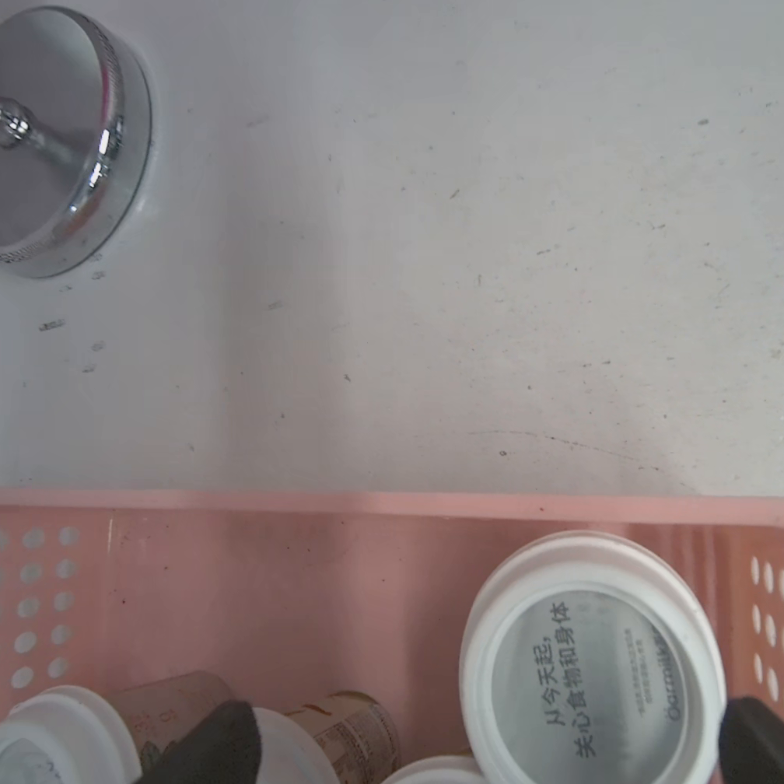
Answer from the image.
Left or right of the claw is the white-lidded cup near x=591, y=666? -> right
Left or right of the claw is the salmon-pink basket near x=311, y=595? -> left
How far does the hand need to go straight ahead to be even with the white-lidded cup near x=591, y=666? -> around 3.2 cm
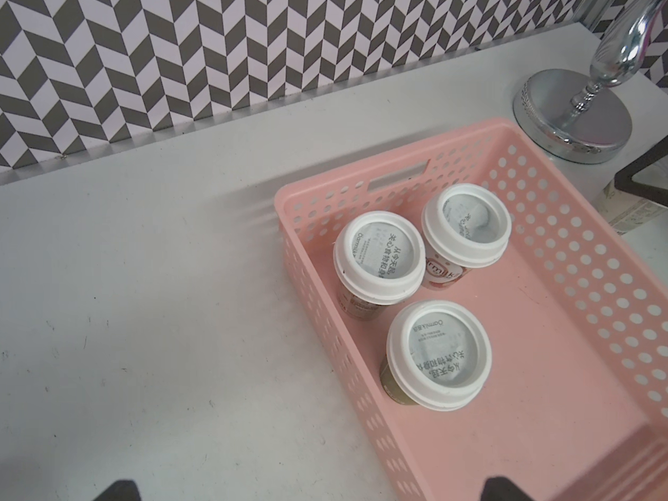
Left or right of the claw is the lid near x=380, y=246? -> right
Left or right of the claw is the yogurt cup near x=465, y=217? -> right
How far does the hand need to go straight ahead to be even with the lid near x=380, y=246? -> around 20.5 cm
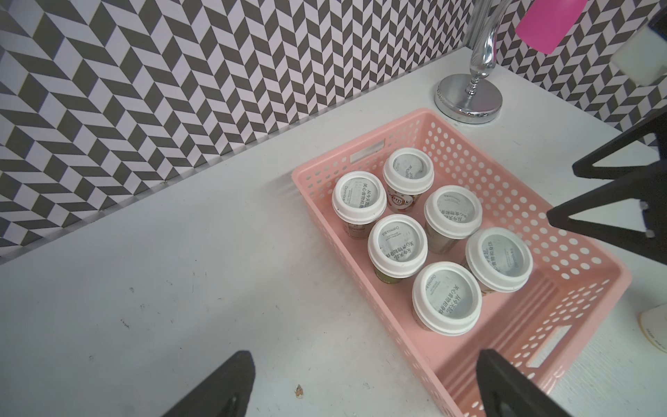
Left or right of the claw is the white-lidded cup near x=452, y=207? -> right
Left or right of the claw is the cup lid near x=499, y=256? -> right
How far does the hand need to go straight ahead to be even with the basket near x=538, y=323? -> around 14.6 cm
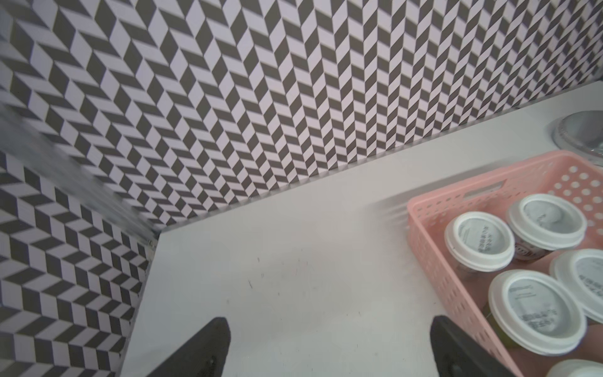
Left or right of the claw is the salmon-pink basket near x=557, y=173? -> right
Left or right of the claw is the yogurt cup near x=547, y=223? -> right
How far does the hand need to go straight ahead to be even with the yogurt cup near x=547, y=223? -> around 16.2 cm
